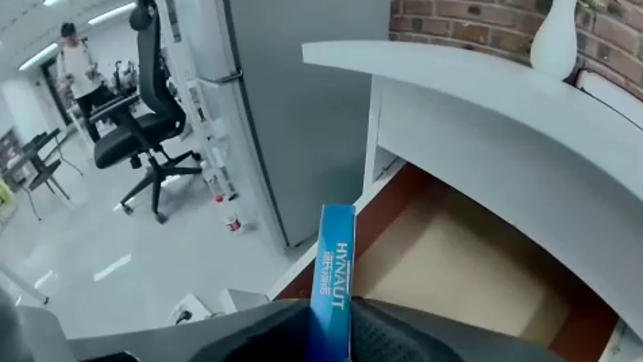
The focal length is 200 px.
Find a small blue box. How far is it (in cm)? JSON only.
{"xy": [327, 353], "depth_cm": 9.7}
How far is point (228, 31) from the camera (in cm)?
31.9
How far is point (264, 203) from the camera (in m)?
0.63
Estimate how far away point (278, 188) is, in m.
0.64
